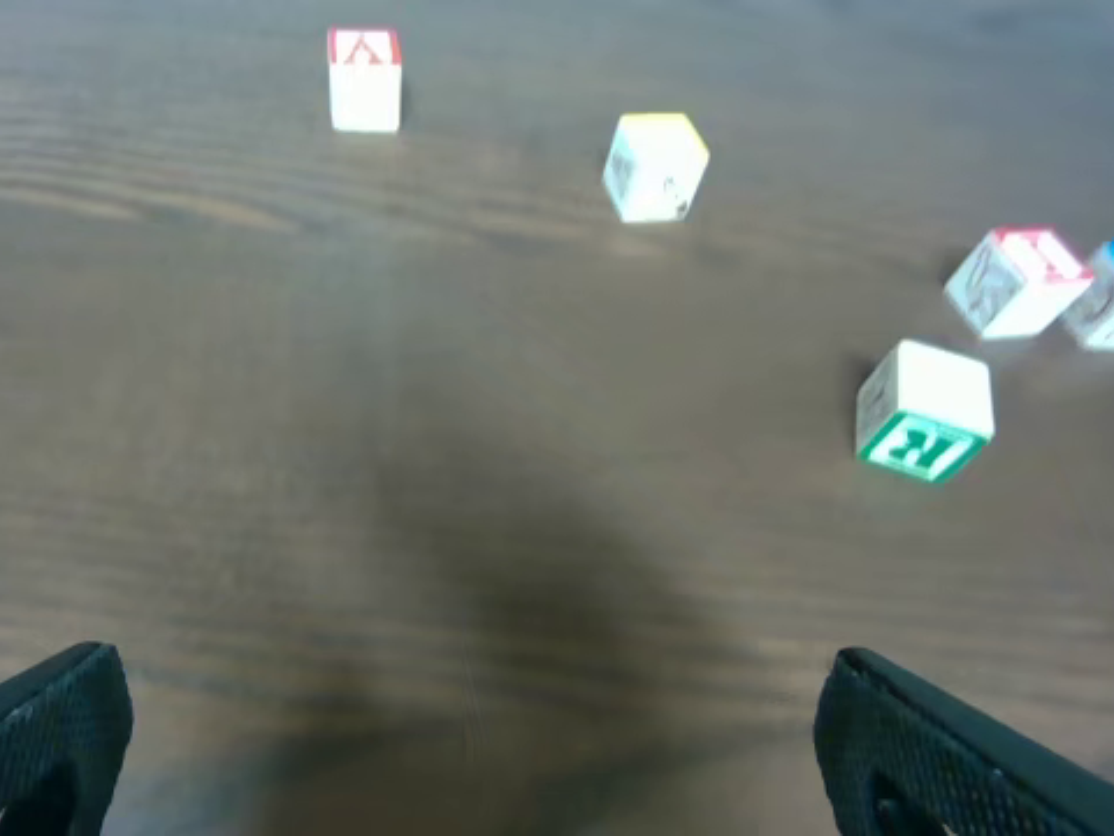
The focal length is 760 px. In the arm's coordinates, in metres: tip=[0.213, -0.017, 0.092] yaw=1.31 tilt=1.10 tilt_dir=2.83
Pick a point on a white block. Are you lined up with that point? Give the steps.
White block: pixel (1022, 277)
Spot straight below the gripper: (416, 821)
Error right in the picture ≈ 0.216 m
Error up in the picture ≈ 0.182 m
Picture right, in the arm's axes = (cos(yaw), sin(yaw)) = (cos(1.31), sin(1.31)) = (0.258, 0.966)
Picture up, in the arm's axes = (-sin(yaw), cos(yaw)) = (-0.966, 0.258)
Move = error right * picture right + error up * picture up = 0.216 * (0.258, 0.966) + 0.182 * (-0.966, 0.258) = (-0.120, 0.256) m
Target = tip + move = (0.213, -0.017) + (-0.120, 0.256) = (0.093, 0.239) m
Length of the move = sqrt((-0.120)^2 + 0.256^2) = 0.283 m
Lined up (within 0.02 m)? 0.283 >= 0.02, so no
